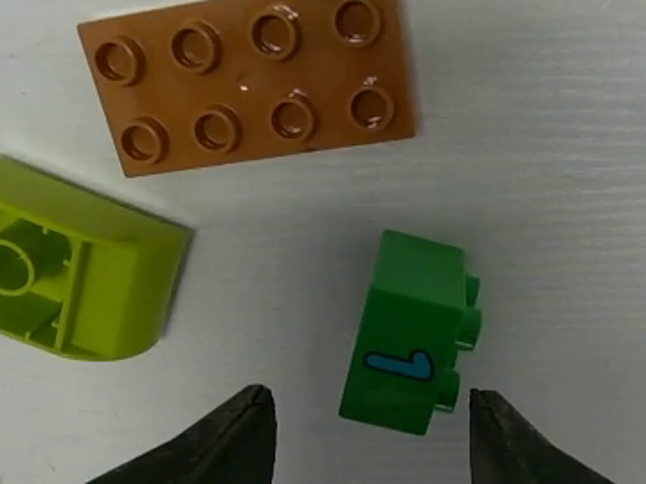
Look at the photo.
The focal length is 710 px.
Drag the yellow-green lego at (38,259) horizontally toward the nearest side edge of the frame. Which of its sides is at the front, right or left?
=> left
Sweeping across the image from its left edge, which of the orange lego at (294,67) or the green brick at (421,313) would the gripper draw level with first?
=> the orange lego
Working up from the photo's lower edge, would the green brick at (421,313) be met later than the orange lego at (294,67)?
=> no
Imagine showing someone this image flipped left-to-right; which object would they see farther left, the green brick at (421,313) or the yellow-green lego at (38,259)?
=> the green brick
